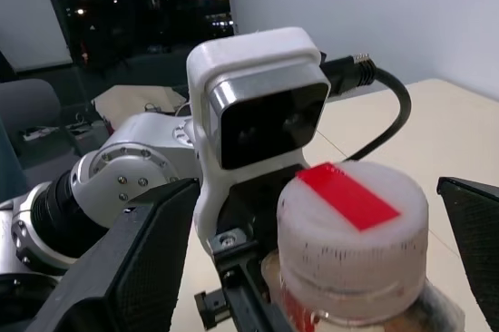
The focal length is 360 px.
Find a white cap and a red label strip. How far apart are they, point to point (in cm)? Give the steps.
White cap: pixel (348, 273), depth ≈ 8.2 cm
Red label strip: pixel (363, 209), depth ≈ 8.9 cm
Offset across the image ≈ 1.4 cm
Depth offset = 8.9 - 8.2 = 0.7 cm
Total distance = √(offset across the image² + depth offset²) = √(1.4² + 0.7²) = 1.6 cm
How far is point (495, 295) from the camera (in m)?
0.078
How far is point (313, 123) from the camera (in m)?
0.142
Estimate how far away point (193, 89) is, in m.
0.122
